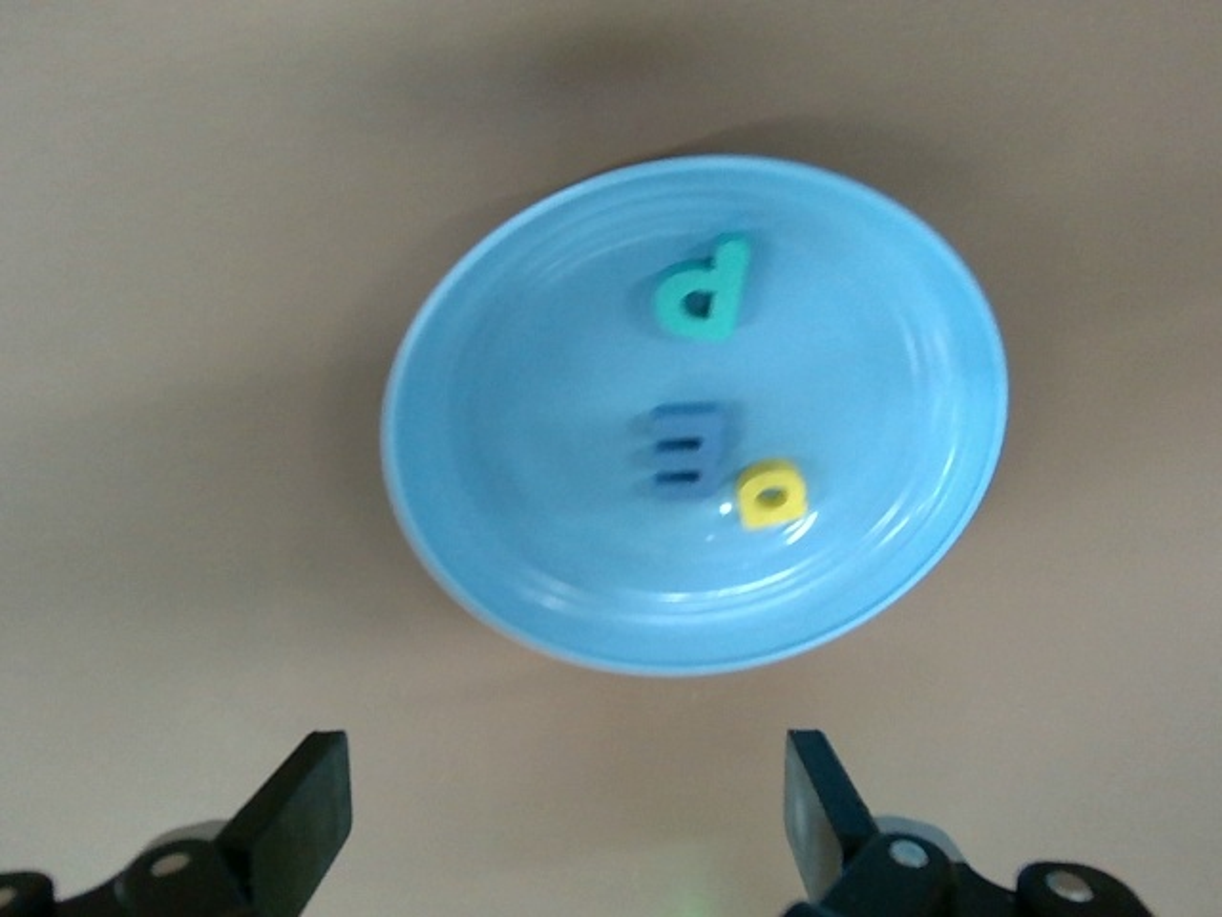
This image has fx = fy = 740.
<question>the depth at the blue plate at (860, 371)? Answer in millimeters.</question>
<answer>roughly 241 mm</answer>
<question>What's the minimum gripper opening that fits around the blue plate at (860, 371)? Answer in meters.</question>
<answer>roughly 0.191 m</answer>
